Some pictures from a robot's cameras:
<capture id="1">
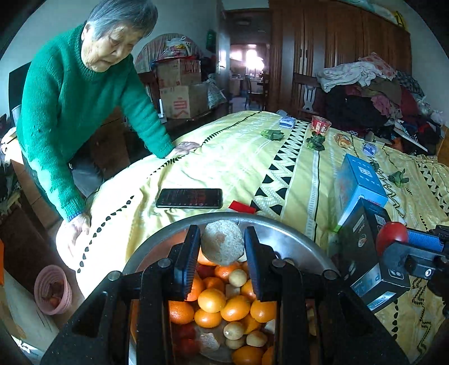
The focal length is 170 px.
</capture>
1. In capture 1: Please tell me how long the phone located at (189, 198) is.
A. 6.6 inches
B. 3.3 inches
A
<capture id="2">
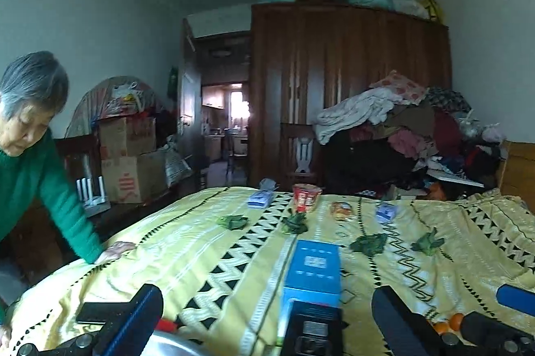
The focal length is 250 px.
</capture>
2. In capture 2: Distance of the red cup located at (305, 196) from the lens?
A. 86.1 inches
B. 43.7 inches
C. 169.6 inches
B
